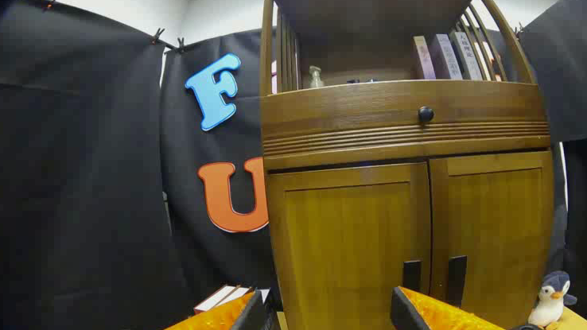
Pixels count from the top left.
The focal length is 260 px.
Input: Please report the distance between the lens and the wooden shoe cabinet @ column 410, row 130.
Output: 0.361 m or so.
Input: Which lies at a shorter distance from the camera: point column 186, row 85 or the dark vertical handle @ column 412, row 276?
Output: Looks like the dark vertical handle @ column 412, row 276.
Input: What's the camera depth reading for point column 433, row 67?
Output: Maybe 0.584 m.
Input: At what distance from the camera does point column 503, row 72 appear?
Output: The depth is 0.412 m.
Input: Find the distance between point column 523, row 170 and the camera.
Output: Its depth is about 0.299 m.
Input: What is the depth value of point column 195, row 189?
Output: Roughly 0.912 m.
Input: Point column 244, row 182 and point column 431, row 65: which one is nearer to the camera?
Output: Point column 431, row 65, by the look of it.
